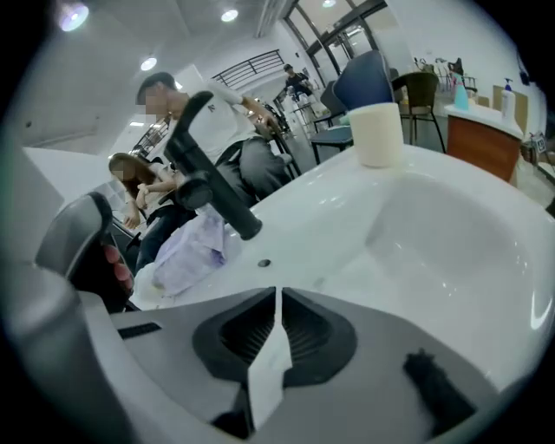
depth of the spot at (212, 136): 59.9cm
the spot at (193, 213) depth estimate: 93.5cm
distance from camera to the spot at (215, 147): 63.5cm
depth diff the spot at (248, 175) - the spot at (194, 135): -16.4cm
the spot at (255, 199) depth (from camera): 43.6cm
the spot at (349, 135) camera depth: 48.9cm
